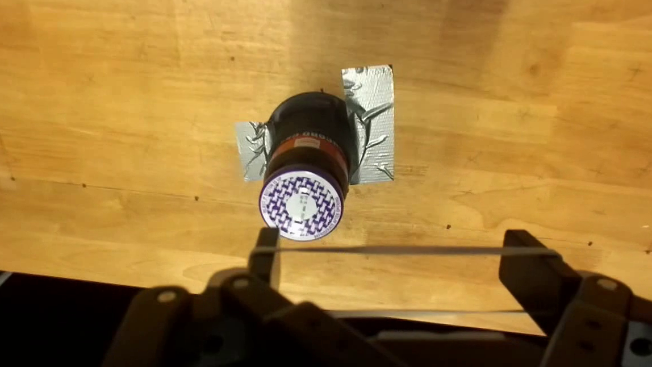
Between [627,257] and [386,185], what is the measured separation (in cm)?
29.1

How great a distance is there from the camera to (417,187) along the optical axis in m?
0.462

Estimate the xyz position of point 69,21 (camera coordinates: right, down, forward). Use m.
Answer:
(-0.248, -0.157, 0.397)

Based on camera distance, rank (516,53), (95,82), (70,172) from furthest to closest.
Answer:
1. (70,172)
2. (95,82)
3. (516,53)

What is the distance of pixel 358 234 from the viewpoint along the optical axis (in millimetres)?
494

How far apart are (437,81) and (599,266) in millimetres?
301

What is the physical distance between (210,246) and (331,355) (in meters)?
0.456

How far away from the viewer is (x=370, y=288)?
531 millimetres

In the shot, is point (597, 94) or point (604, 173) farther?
point (604, 173)

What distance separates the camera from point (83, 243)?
52.0 cm

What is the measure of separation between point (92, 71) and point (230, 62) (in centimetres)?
14.4

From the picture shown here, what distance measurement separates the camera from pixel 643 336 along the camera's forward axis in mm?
114

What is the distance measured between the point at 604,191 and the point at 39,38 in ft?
1.969

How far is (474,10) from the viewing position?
376mm

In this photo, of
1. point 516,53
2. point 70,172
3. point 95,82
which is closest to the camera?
point 516,53

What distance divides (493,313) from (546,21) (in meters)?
0.349

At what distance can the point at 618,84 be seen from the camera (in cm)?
40.0

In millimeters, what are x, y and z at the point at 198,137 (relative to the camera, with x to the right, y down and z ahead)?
(-138, -50, 446)

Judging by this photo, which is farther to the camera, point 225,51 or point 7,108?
point 7,108

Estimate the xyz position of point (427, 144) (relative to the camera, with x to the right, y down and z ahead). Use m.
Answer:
(0.105, -0.041, 0.437)

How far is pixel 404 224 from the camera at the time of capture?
0.484 m

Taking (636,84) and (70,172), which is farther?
(70,172)

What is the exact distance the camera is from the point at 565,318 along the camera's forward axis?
0.095 meters
